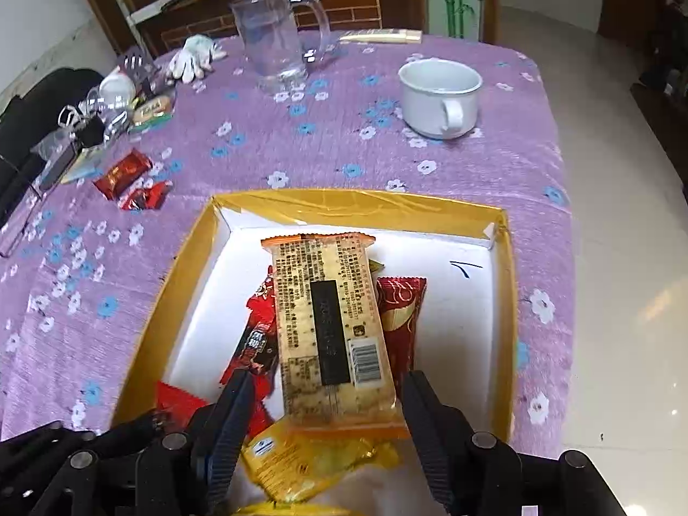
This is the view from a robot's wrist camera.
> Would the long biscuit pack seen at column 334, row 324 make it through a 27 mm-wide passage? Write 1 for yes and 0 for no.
0
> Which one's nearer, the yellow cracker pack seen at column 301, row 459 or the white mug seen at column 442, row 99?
The yellow cracker pack.
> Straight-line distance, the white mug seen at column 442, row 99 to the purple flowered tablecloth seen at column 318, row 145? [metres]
0.142 m.
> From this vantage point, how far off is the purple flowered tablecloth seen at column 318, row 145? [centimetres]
33.6 cm.
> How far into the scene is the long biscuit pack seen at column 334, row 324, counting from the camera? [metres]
0.179 m.
